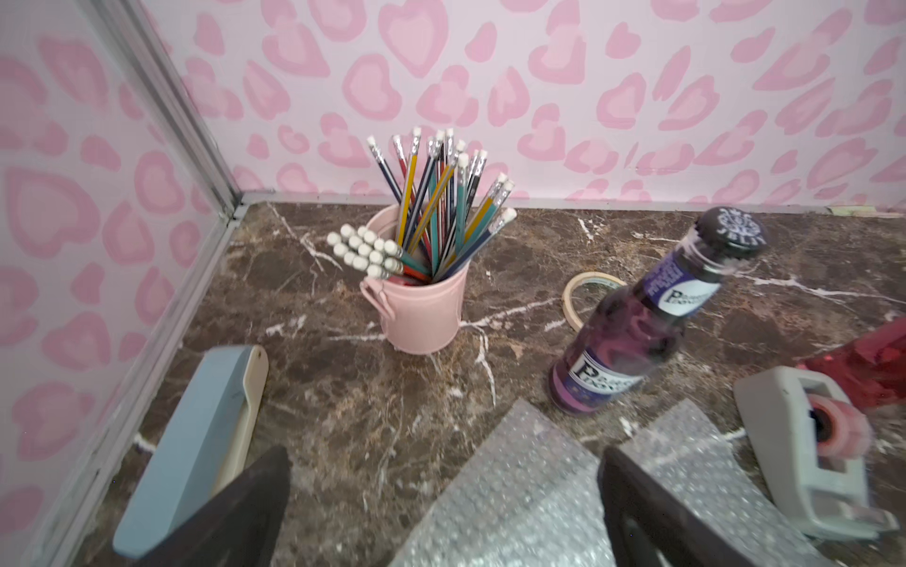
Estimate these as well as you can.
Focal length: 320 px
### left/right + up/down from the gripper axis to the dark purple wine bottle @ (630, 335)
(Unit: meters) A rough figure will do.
Right 0.12 m, down 0.03 m

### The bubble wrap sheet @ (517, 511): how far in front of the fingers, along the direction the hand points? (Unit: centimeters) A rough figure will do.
9 cm

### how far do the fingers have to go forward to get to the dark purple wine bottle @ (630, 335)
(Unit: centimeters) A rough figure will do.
10 cm

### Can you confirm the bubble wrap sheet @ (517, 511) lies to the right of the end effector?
Yes

